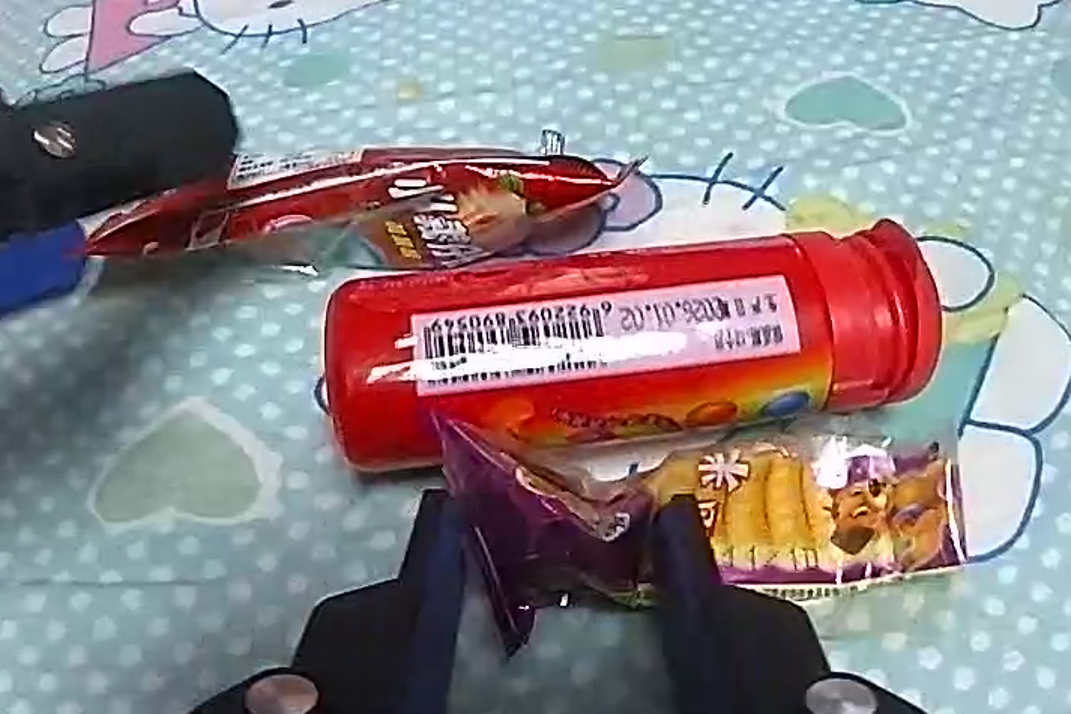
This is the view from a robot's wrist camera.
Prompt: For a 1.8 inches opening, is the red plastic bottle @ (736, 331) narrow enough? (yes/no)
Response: Yes

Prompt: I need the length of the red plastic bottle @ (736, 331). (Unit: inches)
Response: 3.8 inches

